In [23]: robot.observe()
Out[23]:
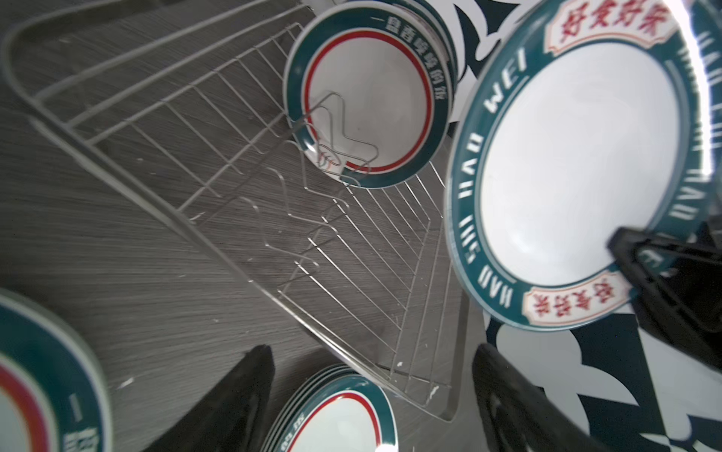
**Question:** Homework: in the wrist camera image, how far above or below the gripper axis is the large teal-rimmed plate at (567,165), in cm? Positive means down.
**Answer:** -4.5

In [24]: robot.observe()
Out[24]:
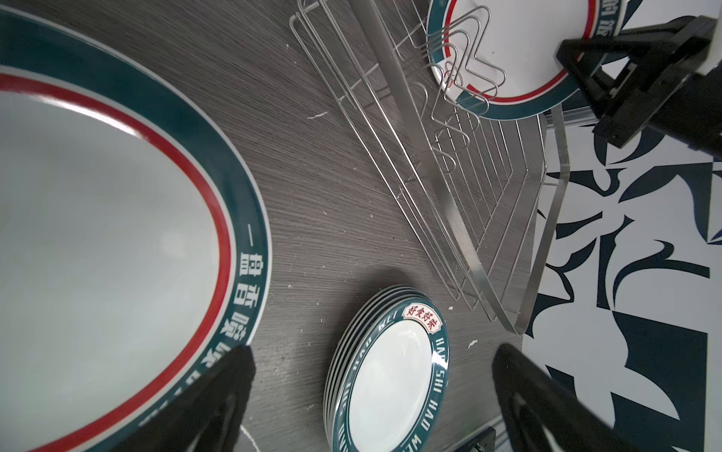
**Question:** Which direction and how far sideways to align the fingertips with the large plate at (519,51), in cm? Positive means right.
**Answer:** 17.4

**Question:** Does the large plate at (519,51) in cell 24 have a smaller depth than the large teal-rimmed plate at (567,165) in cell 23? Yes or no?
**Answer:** no

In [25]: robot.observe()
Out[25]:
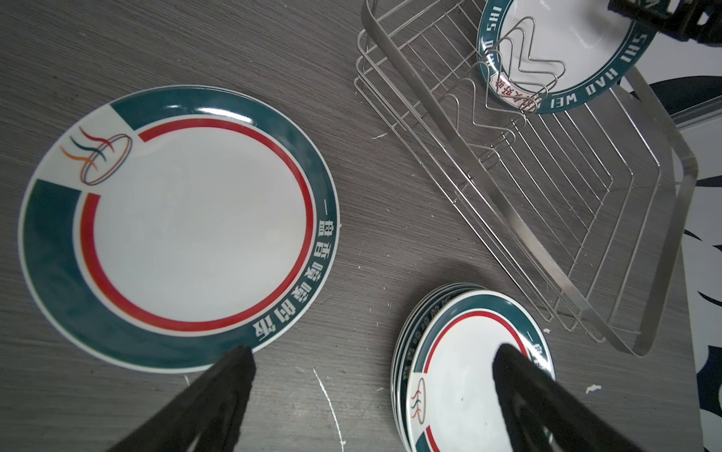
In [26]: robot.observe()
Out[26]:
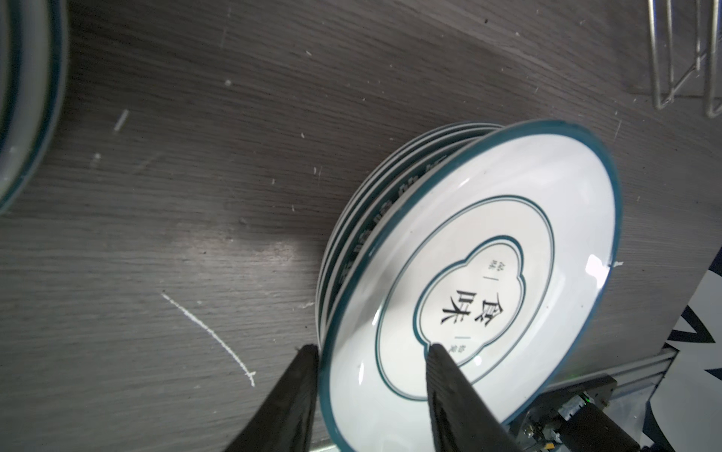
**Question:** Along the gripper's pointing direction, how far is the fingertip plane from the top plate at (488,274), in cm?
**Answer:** 4.6

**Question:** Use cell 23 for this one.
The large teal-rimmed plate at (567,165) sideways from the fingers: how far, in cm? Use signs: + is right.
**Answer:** 12.0

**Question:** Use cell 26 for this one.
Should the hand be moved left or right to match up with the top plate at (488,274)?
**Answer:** right

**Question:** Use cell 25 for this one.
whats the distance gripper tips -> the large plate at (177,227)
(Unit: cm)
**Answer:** 19.0

